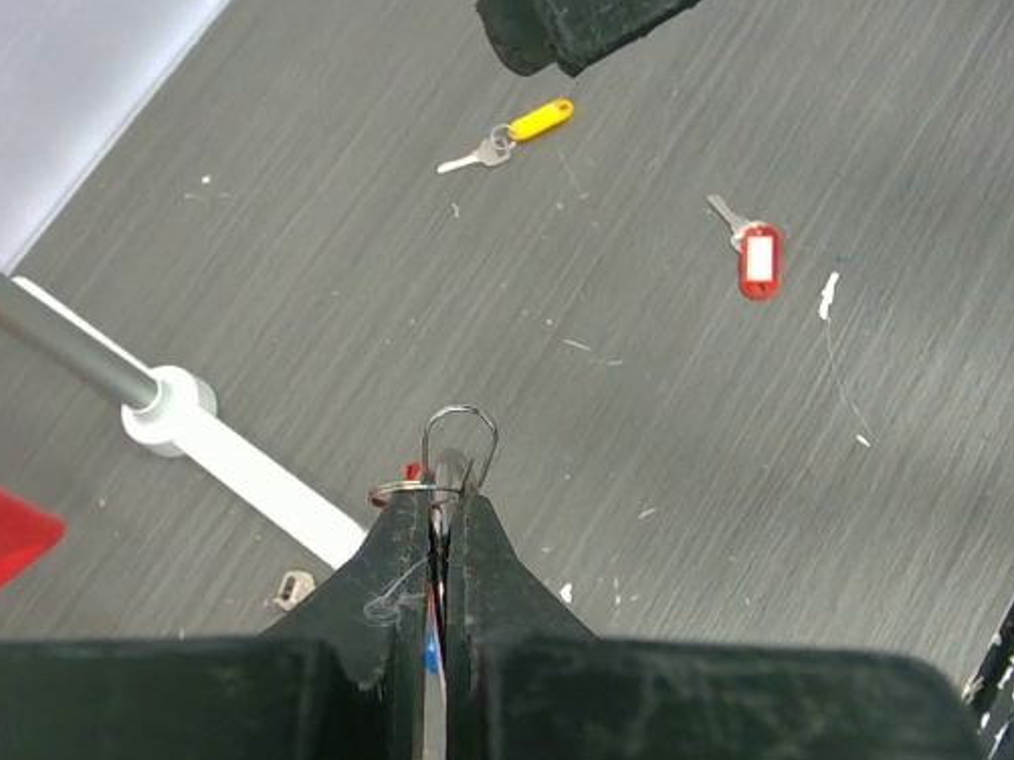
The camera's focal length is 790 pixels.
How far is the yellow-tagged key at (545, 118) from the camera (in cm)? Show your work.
True size ≈ 4.7 cm
Endpoints: (512, 135), (572, 105)
Apparent size = √((572 - 512)² + (135 - 105)²) = 67 px
Depth = focal length · true size / apparent size = 790 · 4.7 / 67 = 55.4 cm
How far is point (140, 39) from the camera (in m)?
0.655
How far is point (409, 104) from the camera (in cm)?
59.3
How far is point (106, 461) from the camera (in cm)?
54.8
